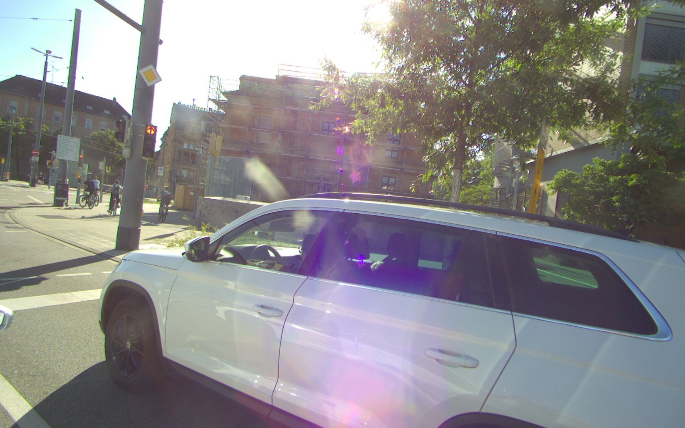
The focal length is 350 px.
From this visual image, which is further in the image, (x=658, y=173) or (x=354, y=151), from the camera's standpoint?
(x=354, y=151)

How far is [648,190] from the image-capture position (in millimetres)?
16880

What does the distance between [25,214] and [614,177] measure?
2893cm

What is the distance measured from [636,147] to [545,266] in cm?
295

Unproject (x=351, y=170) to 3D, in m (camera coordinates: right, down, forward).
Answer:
(0.73, -4.68, 32.45)

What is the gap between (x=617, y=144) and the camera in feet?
11.8

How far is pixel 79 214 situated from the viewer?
1677cm

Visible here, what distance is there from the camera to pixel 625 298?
144 cm

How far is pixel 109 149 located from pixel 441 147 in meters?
80.4

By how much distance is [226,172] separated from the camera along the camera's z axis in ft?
80.5

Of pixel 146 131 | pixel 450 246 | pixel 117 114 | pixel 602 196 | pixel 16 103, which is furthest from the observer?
pixel 117 114

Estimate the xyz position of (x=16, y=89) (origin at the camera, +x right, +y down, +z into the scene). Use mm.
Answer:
(-62836, -24795, 67631)

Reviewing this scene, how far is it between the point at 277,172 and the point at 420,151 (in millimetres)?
29515

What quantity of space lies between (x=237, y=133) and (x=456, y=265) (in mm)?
34471

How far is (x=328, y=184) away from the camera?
3185 cm

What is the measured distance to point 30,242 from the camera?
881 centimetres

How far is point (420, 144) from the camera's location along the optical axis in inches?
196

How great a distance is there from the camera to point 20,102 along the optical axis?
6741cm

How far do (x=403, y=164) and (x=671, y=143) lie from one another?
2991cm

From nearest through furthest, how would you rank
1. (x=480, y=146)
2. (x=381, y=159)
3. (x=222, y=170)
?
(x=480, y=146) < (x=222, y=170) < (x=381, y=159)

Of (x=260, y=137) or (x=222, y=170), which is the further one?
(x=260, y=137)

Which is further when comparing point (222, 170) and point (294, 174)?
point (294, 174)

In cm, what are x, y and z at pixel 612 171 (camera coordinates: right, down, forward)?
(1539, -291, 2017)
